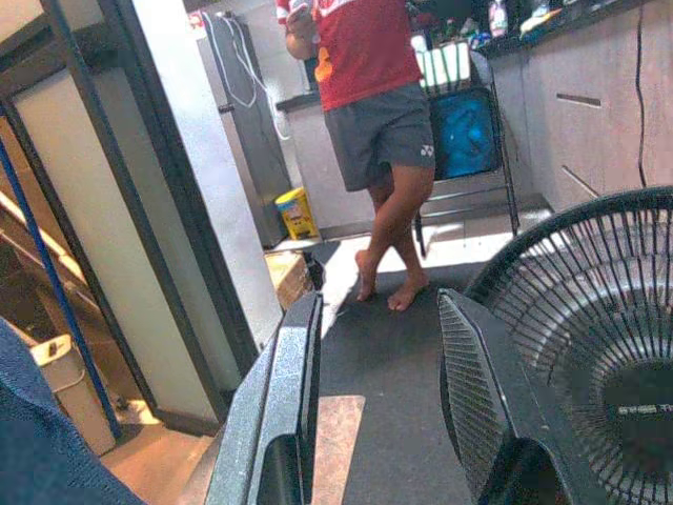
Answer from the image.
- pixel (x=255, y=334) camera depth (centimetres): 121
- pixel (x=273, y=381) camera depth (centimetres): 8
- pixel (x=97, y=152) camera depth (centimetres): 92
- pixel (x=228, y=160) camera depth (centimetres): 122
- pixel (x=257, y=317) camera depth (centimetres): 124
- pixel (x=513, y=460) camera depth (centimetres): 7
